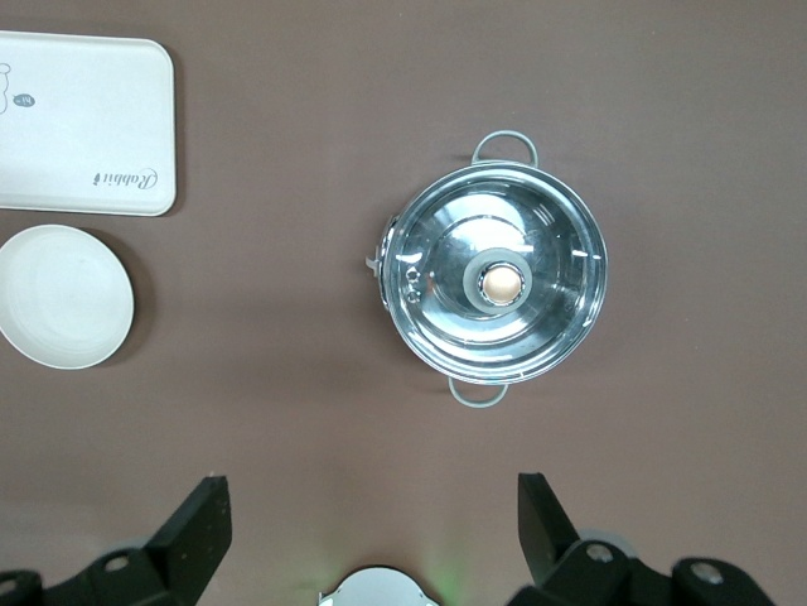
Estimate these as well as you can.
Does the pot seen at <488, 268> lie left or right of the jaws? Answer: right
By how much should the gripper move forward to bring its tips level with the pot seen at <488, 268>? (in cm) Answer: 32.6 centimetres
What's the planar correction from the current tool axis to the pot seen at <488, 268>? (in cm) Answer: right by 9.5 centimetres, up by 5.9 centimetres
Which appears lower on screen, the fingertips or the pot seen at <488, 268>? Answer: the fingertips
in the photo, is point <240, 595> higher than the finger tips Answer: no
